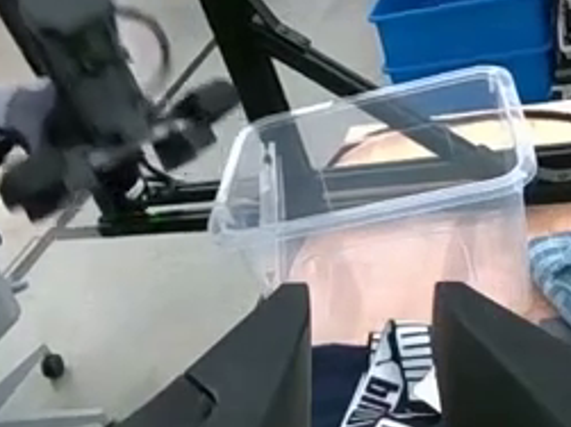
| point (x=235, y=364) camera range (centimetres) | 8 |
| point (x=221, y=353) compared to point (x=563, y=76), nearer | point (x=221, y=353) |
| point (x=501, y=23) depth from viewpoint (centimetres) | 215 |
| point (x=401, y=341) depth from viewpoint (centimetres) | 56 |
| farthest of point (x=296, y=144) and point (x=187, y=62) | point (x=187, y=62) |
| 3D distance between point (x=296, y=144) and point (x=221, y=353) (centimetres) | 64 |
